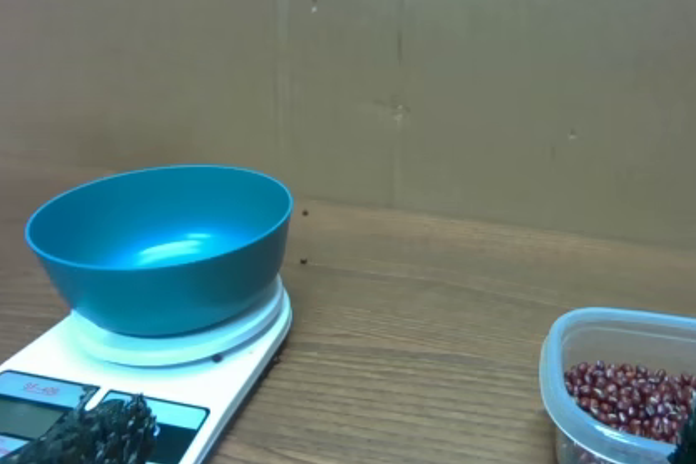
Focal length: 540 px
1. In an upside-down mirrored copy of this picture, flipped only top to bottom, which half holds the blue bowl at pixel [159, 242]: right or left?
Left.
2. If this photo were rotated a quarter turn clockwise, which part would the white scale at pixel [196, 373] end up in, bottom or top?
Top.
